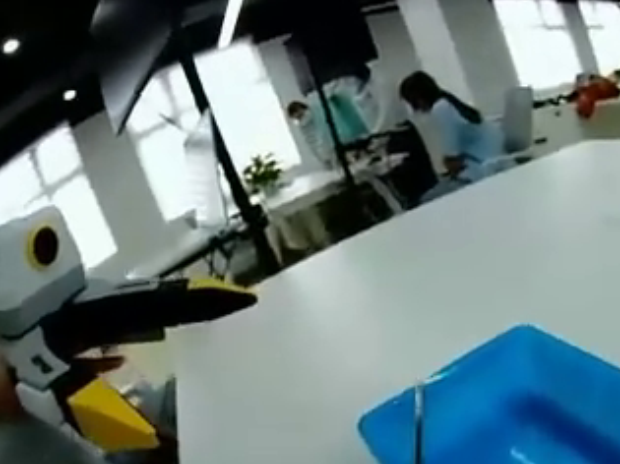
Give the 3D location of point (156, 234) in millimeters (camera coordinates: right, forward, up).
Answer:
(-1602, 4136, 26)

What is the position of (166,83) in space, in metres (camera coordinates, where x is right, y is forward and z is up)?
(-1.566, 4.048, 1.599)

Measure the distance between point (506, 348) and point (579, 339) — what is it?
9.2 cm

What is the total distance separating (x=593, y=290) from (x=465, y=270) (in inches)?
6.68

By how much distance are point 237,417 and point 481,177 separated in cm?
181.6

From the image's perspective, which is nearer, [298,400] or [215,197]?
[298,400]

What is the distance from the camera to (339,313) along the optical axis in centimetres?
48.9

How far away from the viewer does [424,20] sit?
3593mm

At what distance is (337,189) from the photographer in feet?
7.06

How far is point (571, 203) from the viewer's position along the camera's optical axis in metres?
0.54

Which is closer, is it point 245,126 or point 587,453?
point 587,453

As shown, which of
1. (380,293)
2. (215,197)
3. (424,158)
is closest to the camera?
(380,293)

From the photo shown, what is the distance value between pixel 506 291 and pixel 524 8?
18.634ft

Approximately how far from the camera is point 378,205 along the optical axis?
2.45 m

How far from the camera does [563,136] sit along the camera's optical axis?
2.58 m

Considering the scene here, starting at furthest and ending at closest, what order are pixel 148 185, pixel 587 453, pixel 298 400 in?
pixel 148 185
pixel 298 400
pixel 587 453

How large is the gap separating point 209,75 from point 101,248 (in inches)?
81.29

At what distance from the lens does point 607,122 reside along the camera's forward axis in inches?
90.11

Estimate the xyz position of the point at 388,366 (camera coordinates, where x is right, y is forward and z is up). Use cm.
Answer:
(6.6, 33.6, -11.5)

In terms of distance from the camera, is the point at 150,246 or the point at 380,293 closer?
the point at 380,293

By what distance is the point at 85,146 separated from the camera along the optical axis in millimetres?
3886

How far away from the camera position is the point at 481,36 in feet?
11.43

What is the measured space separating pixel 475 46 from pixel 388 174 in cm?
211.0
